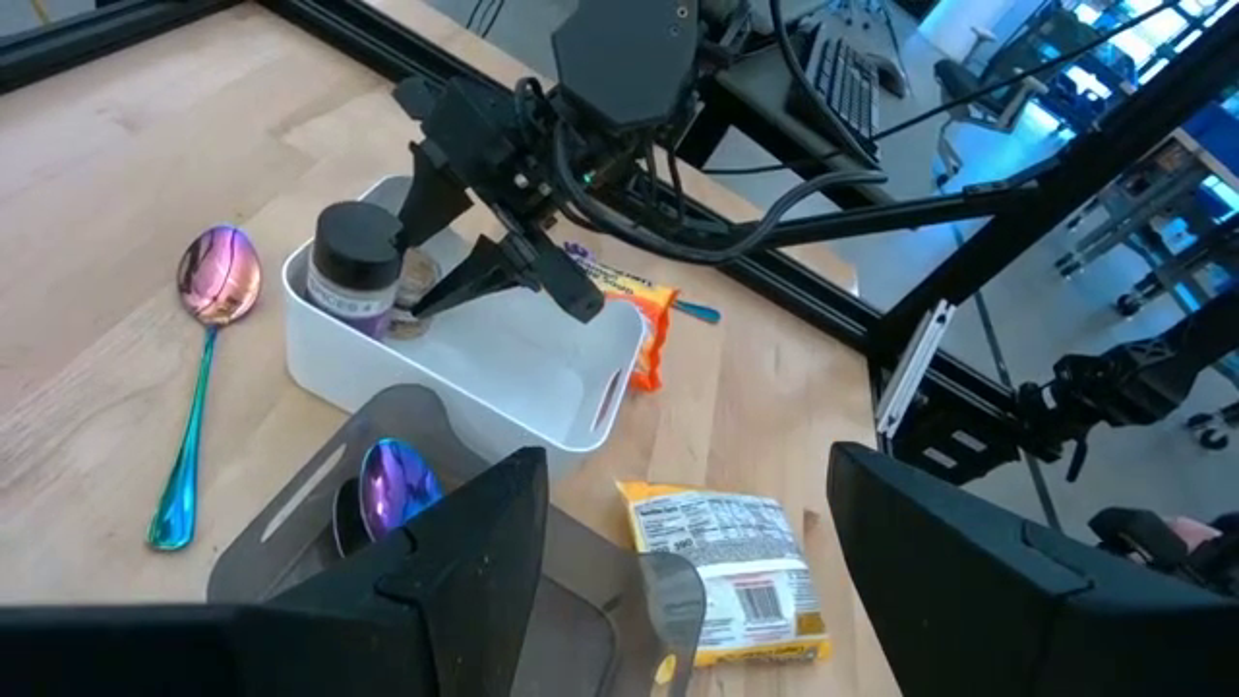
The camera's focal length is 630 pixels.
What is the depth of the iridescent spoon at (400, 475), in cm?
30.7
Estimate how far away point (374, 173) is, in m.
0.513
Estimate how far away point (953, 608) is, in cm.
7.2
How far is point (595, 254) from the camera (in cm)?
58.7
